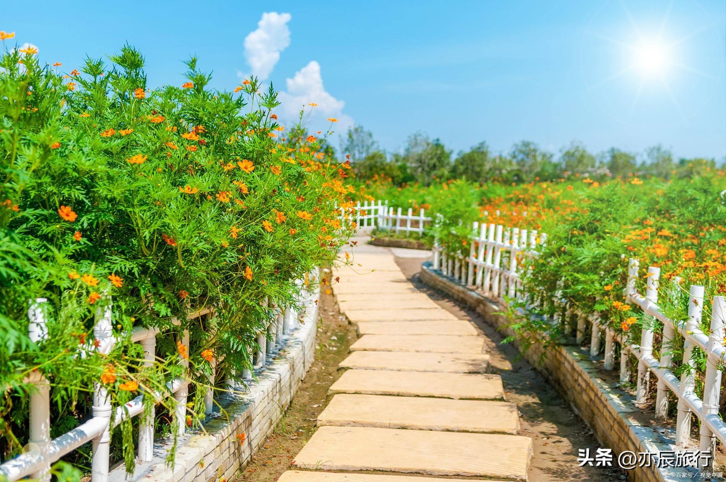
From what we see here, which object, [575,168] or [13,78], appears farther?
[575,168]

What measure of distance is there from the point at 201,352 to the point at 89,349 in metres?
0.88

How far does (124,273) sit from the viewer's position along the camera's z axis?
2.25 meters

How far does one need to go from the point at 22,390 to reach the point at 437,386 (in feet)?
11.6

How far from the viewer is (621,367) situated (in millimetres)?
4285

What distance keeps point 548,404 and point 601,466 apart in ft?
4.09

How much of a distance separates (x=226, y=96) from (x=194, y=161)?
48 cm

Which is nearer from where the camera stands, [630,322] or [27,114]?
[27,114]

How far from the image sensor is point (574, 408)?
4.67m

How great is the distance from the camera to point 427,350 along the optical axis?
19.2 ft

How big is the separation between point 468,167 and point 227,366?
3000 centimetres

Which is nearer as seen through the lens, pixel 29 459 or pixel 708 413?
pixel 29 459

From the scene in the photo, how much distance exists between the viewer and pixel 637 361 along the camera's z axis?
4.13 metres

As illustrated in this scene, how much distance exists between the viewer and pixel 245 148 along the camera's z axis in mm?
3240

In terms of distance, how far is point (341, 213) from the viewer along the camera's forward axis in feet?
15.5

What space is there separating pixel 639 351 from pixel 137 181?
10.7ft

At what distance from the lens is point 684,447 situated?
10.4 ft

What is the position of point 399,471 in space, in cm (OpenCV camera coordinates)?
(20, 129, 340)

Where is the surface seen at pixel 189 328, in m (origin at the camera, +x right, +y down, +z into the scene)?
(-0.85, 0.43, 2.99)

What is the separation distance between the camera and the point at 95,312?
6.86 ft

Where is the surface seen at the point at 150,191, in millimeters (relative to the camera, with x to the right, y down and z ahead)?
(-782, -181, 2246)

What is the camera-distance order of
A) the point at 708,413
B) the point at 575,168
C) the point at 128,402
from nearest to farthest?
the point at 128,402 → the point at 708,413 → the point at 575,168

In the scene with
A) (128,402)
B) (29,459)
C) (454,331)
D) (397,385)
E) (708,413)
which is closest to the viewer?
(29,459)
